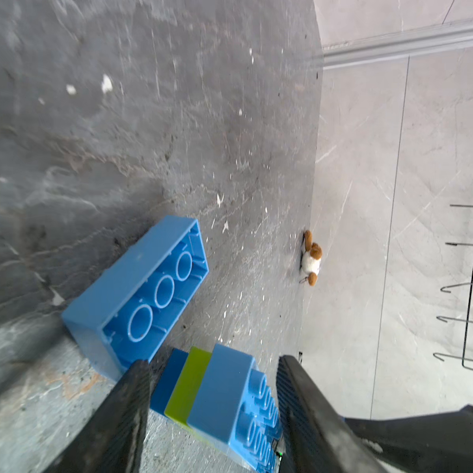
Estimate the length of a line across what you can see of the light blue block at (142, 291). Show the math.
Physical size ~ 3.6 cm
Endpoints: (115, 263), (174, 324)
Apparent size = sqrt((174 - 115)**2 + (324 - 263)**2) = 85 px
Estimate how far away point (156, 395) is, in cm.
14.6
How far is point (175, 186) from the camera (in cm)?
14.9
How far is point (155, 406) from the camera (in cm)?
14.2
